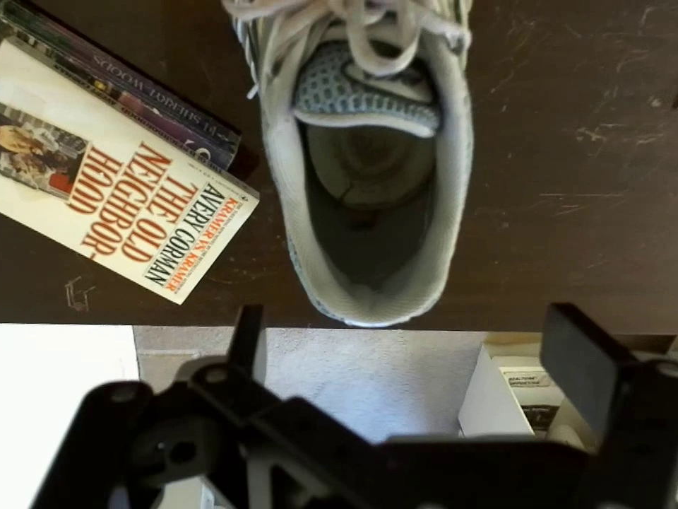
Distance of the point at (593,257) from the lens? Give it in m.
0.485 metres

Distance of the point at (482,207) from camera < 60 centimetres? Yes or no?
yes

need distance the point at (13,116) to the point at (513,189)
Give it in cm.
36.9 centimetres

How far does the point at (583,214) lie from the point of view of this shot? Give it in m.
0.459 metres

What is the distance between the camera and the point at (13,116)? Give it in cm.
31.3 centimetres

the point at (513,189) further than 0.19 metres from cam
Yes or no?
yes

